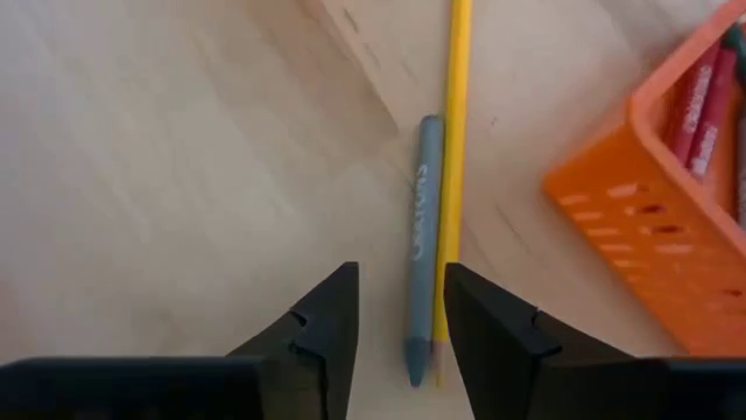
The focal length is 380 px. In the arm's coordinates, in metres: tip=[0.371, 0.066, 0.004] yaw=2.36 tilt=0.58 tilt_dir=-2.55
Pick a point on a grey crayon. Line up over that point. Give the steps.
Grey crayon: at (417, 343)
Spot straight below the gripper: (396, 280)
Error right in the picture ≈ 0.006 m
Error up in the picture ≈ -0.019 m
Picture right, in the arm's axes = (cos(yaw), sin(yaw)) = (cos(2.36), sin(2.36)) = (-0.710, 0.704)
Picture up, in the arm's axes = (-sin(yaw), cos(yaw)) = (-0.704, -0.710)
Move = error right × picture right + error up × picture up = 0.006 × (-0.710, 0.704) + (-0.019) × (-0.704, -0.710) = (0.009, 0.018) m
Goal = tip + move = (0.371, 0.066) + (0.009, 0.018) = (0.380, 0.084) m
Length of the move = √(0.009² + 0.018²) = 0.02012 m
Already lined up (within 0.02 m)? 0.02012 ≥ 0.02, so no
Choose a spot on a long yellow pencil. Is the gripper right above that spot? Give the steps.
Long yellow pencil: at (451, 194)
Spot straight below the gripper: (396, 280)
Error right in the picture ≈ 0.019 m
Error up in the picture ≈ 0.029 m
Picture right, in the arm's axes = (cos(yaw), sin(yaw)) = (cos(2.36), sin(2.36)) = (-0.710, 0.704)
Picture up, in the arm's axes = (-sin(yaw), cos(yaw)) = (-0.704, -0.710)
Move = error right × picture right + error up × picture up = 0.019 × (-0.710, 0.704) + 0.029 × (-0.704, -0.710) = (-0.034, -0.007) m
Goal = tip + move = (0.371, 0.066) + (-0.034, -0.007) = (0.337, 0.059) m
Length of the move = √((-0.034)² + (-0.007)²) = 0.035 m
Lined up (within 0.02 m)? 0.035 ≥ 0.02, so no
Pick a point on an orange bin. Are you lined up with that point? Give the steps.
Orange bin: at (667, 237)
Spot straight below the gripper: (396, 280)
Error right in the picture ≈ 0.067 m
Error up in the picture ≈ 0.010 m
Picture right, in the arm's axes = (cos(yaw), sin(yaw)) = (cos(2.36), sin(2.36)) = (-0.710, 0.704)
Picture up, in the arm's axes = (-sin(yaw), cos(yaw)) = (-0.704, -0.710)
Move = error right × picture right + error up × picture up = 0.067 × (-0.710, 0.704) + 0.010 × (-0.704, -0.710) = (-0.055, 0.040) m
Goal = tip + move = (0.371, 0.066) + (-0.055, 0.040) = (0.316, 0.106) m
Length of the move = √((-0.055)² + 0.040²) = 0.068 m
Lined up (within 0.02 m)? 0.068 ≥ 0.02, so no
